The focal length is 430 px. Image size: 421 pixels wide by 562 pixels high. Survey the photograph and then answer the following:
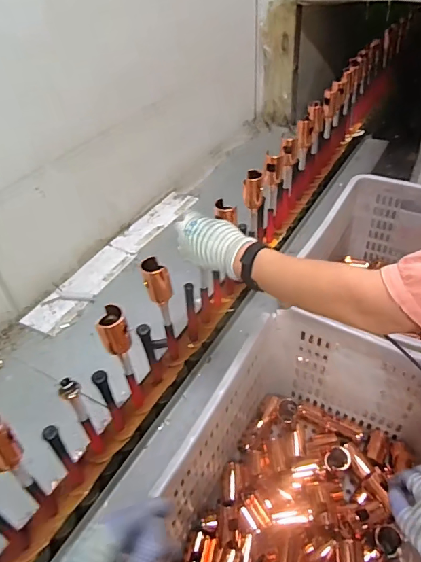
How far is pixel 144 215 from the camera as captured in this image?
49.63 inches

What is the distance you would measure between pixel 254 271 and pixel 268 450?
0.421 m

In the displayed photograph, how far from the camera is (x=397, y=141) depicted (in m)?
2.177

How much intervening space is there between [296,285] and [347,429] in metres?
0.454

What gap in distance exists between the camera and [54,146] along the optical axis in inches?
37.13

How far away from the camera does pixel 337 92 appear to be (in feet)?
4.312

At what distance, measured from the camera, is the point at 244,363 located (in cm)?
69.7

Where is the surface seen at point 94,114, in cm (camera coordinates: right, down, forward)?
(-27.6, -39.8, 105.0)

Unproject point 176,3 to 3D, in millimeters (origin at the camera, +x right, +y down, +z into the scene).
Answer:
(-93, -784, 1234)

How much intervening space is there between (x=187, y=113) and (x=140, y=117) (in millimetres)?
228

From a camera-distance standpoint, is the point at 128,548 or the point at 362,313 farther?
the point at 362,313

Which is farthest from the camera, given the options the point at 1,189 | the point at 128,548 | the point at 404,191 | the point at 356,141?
the point at 356,141

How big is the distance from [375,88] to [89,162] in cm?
136.9

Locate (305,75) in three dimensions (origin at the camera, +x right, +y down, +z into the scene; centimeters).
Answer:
(43.0, -92.2, 192.4)

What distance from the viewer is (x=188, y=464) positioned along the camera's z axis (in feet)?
1.994

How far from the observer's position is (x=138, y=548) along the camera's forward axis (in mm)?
363

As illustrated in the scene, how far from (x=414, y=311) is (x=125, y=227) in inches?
35.63

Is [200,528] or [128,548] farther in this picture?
[200,528]

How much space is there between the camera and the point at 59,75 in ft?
3.030

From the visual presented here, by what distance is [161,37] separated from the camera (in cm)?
122.4

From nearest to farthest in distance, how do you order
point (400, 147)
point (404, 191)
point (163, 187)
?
point (404, 191) < point (163, 187) < point (400, 147)

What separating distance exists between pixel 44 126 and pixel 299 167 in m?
0.641

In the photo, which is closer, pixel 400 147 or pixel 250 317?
pixel 250 317
